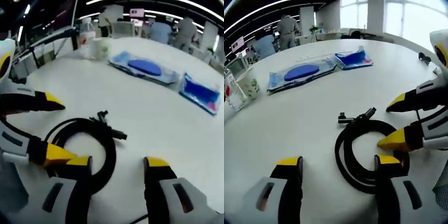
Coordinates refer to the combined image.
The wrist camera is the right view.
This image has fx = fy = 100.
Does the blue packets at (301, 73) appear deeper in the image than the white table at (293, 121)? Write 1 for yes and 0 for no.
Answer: 1
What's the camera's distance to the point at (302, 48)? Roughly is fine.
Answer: 0.61m.
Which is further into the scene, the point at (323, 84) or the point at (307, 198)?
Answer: The point at (323, 84).
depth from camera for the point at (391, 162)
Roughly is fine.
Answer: 0.08m.
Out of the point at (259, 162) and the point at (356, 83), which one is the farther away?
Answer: The point at (356, 83).
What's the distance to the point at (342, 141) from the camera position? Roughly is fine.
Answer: 0.13m.
